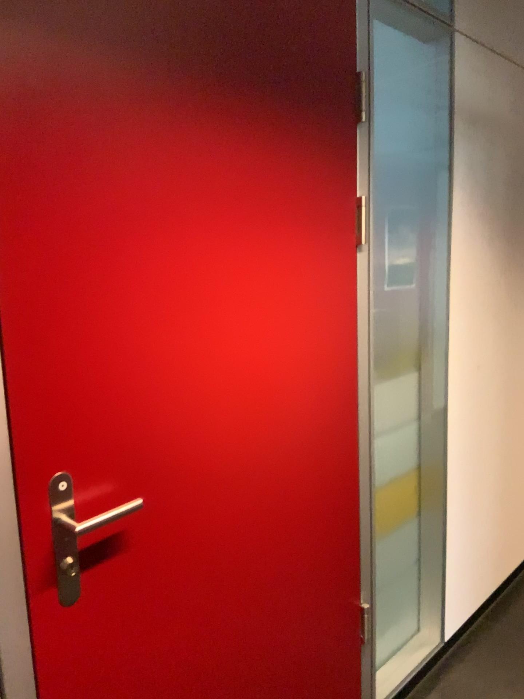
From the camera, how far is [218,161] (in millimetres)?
1169

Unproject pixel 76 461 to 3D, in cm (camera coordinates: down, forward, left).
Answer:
(20, 100, 31)

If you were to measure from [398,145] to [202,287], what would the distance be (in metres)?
1.08

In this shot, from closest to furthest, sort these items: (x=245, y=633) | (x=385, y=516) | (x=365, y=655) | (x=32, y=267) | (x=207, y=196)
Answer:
(x=32, y=267) → (x=207, y=196) → (x=245, y=633) → (x=365, y=655) → (x=385, y=516)

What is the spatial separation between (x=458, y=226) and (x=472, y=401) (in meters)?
0.64

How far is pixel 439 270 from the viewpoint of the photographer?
76.7 inches

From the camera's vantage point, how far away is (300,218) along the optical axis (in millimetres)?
1362

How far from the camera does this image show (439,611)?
2.11 metres

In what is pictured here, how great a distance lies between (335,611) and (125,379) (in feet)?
3.17

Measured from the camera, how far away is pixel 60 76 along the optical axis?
36.1 inches

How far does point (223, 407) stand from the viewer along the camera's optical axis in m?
1.24

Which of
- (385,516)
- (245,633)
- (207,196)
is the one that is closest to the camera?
(207,196)

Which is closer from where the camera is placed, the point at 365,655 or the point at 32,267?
the point at 32,267

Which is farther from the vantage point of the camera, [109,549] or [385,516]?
[385,516]

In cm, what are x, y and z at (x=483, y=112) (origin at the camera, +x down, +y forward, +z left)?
(-81, 206, -78)

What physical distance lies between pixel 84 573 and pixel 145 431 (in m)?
0.26

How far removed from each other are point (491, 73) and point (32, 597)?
6.97 feet

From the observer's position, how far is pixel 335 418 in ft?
5.02

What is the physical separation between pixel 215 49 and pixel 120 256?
0.46 m

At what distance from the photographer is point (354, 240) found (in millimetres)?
1527

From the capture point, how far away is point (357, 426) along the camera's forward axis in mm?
1622

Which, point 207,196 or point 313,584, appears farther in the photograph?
point 313,584

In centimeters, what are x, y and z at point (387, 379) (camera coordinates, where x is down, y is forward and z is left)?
(12, 192, -41)
